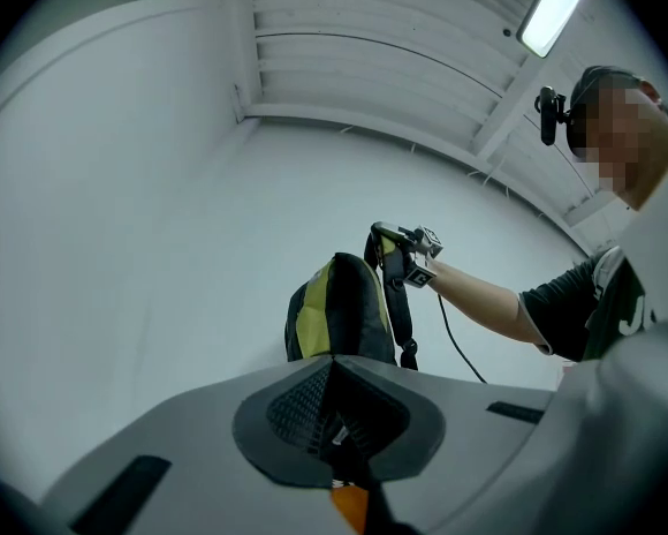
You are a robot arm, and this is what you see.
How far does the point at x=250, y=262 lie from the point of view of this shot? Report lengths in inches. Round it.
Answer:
28 in
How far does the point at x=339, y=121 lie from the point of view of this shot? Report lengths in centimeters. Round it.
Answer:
93 cm
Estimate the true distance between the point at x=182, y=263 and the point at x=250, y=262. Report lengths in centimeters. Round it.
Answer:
33 cm
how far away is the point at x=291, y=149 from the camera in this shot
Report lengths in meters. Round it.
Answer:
0.96 m
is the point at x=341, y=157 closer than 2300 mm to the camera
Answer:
yep
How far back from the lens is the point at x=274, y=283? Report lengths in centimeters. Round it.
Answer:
69 cm
